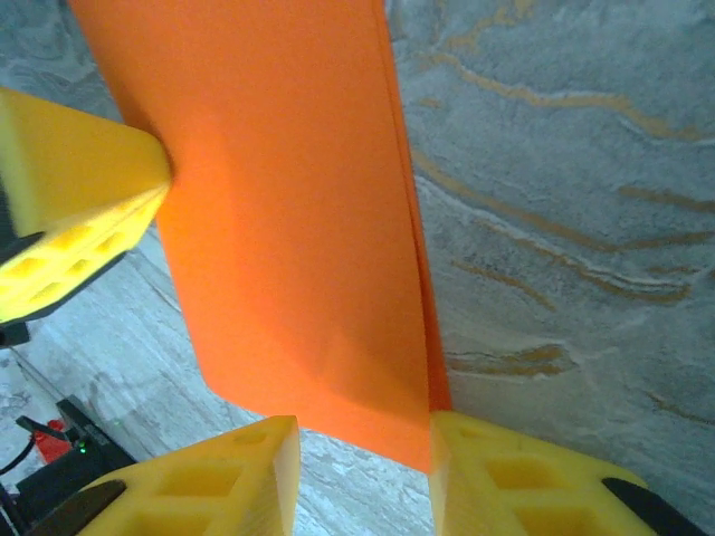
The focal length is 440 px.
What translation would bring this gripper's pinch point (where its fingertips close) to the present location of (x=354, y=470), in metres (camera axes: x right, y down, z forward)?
(-0.002, 0.024, 0.035)

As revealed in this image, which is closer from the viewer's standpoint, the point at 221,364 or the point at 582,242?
the point at 582,242

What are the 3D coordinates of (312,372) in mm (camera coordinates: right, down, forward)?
(-13, 29, 120)

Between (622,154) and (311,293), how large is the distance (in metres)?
0.071

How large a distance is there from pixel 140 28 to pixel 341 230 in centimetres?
7.3

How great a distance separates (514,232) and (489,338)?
21 millimetres

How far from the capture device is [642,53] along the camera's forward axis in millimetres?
49

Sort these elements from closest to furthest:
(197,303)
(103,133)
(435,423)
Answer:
(435,423)
(103,133)
(197,303)

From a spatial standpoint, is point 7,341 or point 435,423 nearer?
point 435,423

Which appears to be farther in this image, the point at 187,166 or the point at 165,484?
the point at 187,166

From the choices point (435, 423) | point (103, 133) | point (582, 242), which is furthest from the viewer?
point (103, 133)

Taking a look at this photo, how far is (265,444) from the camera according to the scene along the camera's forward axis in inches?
2.99

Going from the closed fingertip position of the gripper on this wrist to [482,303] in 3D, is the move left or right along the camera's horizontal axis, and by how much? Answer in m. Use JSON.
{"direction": "right", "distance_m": 0.020}

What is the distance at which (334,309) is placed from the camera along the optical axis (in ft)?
0.337

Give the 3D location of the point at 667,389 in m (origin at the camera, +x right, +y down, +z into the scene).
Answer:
(0.044, 0.017, 0.062)

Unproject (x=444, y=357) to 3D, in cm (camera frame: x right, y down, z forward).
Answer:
(1.7, 1.8, 8.7)

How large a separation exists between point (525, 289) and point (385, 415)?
53 mm

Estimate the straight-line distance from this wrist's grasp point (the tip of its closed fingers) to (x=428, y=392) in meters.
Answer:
0.016

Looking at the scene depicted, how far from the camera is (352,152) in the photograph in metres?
0.081

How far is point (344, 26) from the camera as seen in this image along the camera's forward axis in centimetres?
7.1

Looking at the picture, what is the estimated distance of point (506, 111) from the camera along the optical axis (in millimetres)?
61

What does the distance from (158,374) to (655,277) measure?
0.214m

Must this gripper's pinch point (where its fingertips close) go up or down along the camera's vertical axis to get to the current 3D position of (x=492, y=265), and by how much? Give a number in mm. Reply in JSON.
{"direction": "up", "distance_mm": 36}

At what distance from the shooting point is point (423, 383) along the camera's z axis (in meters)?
0.093

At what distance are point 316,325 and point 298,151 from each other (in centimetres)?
4.3

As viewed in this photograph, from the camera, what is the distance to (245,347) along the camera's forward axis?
0.139 meters

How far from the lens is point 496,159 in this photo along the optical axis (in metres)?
0.064
